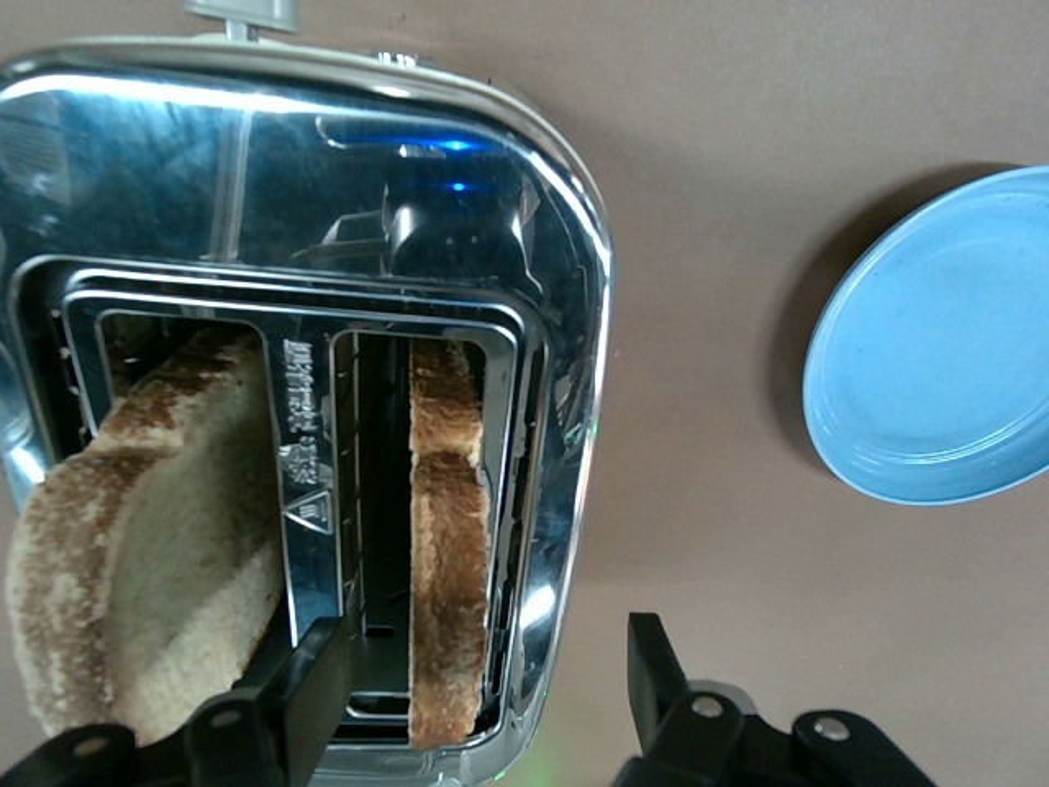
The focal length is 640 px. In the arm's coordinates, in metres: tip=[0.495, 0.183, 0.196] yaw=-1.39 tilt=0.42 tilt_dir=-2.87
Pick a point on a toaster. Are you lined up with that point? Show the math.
Toaster: pixel (351, 205)
Going straight down, the gripper lands at: (489, 640)
Offset right in the picture ≈ -0.023 m
Offset up in the picture ≈ 0.106 m
Picture right, in the arm's axes = (cos(yaw), sin(yaw)) = (cos(-1.39), sin(-1.39)) = (0.180, -0.984)
Picture up, in the arm's axes = (-sin(yaw), cos(yaw)) = (0.984, 0.180)
Move = offset right * picture right + offset up * picture up = -0.023 * (0.180, -0.984) + 0.106 * (0.984, 0.180) = (0.100, 0.042) m
Target = tip + move = (0.495, 0.183) + (0.100, 0.042) = (0.595, 0.225) m
Distance to move = sqrt(0.100^2 + 0.042^2) = 0.108 m
Lined up (within 0.02 m)? 0.108 >= 0.02, so no
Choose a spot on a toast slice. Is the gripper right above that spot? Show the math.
Toast slice: pixel (148, 574)
Going straight down, the gripper lands at: (489, 640)
Offset right in the picture ≈ -0.075 m
Offset up in the picture ≈ 0.033 m
Picture right, in the arm's axes = (cos(yaw), sin(yaw)) = (cos(-1.39), sin(-1.39)) = (0.180, -0.984)
Picture up, in the arm's axes = (-sin(yaw), cos(yaw)) = (0.984, 0.180)
Move = offset right * picture right + offset up * picture up = -0.075 * (0.180, -0.984) + 0.033 * (0.984, 0.180) = (0.019, 0.080) m
Target = tip + move = (0.495, 0.183) + (0.019, 0.080) = (0.514, 0.263) m
Distance to move = sqrt(0.019^2 + 0.080^2) = 0.082 m
Lined up (within 0.02 m)? 0.082 >= 0.02, so no
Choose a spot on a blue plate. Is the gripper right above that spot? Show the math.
Blue plate: pixel (926, 369)
Going straight down, the gripper lands at: (489, 640)
Offset right in the picture ≈ 0.249 m
Offset up in the picture ≈ -0.030 m, ignoring height (the point only appears above the landing spot because of the viewpoint)
Picture right, in the arm's axes = (cos(yaw), sin(yaw)) = (cos(-1.39), sin(-1.39)) = (0.180, -0.984)
Picture up, in the arm's axes = (-sin(yaw), cos(yaw)) = (0.984, 0.180)
Move = offset right * picture right + offset up * picture up = 0.249 * (0.180, -0.984) + (-0.030) * (0.984, 0.180) = (0.015, -0.250) m
Target = tip + move = (0.495, 0.183) + (0.015, -0.250) = (0.510, -0.067) m
Distance to move = sqrt(0.015^2 + (-0.250)^2) = 0.250 m
Lined up (within 0.02 m)? 0.250 >= 0.02, so no
